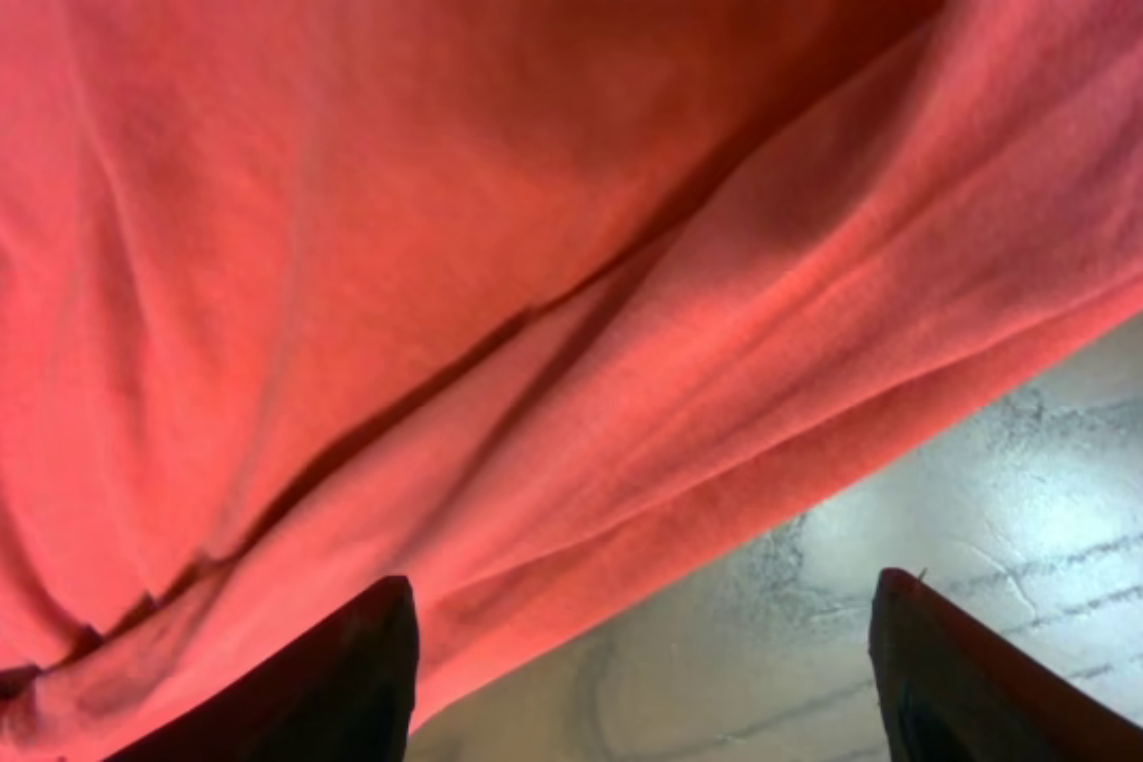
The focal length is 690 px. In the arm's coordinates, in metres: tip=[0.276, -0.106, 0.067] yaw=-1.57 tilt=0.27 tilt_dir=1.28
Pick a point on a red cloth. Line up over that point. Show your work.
Red cloth: at (479, 288)
Where the gripper would land: (719, 423)
Offset right in the image ≈ -0.062 m
Offset up in the image ≈ 0.027 m
Image right, in the arm's axes = (cos(yaw), sin(yaw)) = (cos(-1.57), sin(-1.57)) = (0.001, -1.000)
Image up, in the arm's axes = (-sin(yaw), cos(yaw)) = (1.000, 0.001)
Move = offset right * image right + offset up * image up = -0.062 * (0.001, -1.000) + 0.027 * (1.000, 0.001) = (0.027, 0.062) m
Target = tip + move = (0.276, -0.106) + (0.027, 0.062) = (0.303, -0.044) m
Length of the move = sqrt(0.027^2 + 0.062^2) = 0.068 m
Lined up already (within 0.02 m)? 0.068 >= 0.02, so no
